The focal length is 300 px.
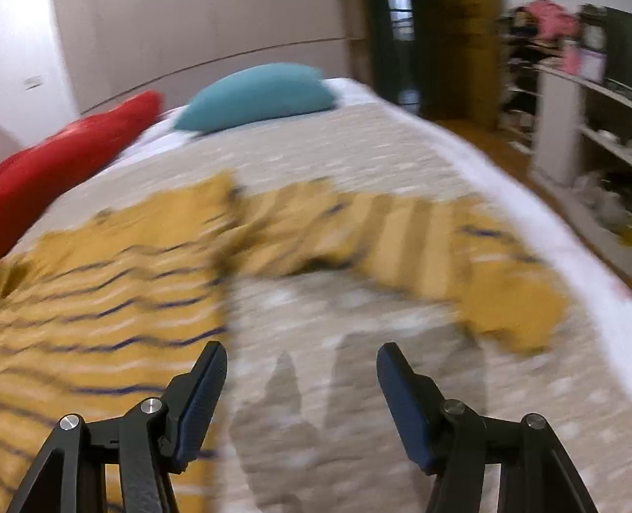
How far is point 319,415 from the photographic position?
0.500 feet

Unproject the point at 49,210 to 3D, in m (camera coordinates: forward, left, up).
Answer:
(0.485, 0.613, 0.117)

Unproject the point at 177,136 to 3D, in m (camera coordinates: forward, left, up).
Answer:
(0.752, 0.394, 0.350)

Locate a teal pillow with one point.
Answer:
[258,97]

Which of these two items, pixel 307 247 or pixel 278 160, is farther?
pixel 278 160

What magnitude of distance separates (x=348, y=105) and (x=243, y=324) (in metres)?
0.668

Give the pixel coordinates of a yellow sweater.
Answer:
[78,293]

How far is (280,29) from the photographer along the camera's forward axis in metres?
1.586

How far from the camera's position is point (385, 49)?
7.776 ft

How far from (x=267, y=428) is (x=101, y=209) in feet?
1.593

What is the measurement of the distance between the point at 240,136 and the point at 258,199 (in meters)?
0.294

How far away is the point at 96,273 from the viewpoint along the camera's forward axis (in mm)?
279

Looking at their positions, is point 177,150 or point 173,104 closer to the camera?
point 177,150

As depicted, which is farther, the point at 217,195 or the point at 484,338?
the point at 217,195

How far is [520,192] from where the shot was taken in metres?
0.304

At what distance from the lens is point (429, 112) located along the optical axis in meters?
2.487

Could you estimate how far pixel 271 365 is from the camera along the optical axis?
0.596ft

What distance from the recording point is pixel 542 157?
49.20 inches

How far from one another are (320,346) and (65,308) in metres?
0.282
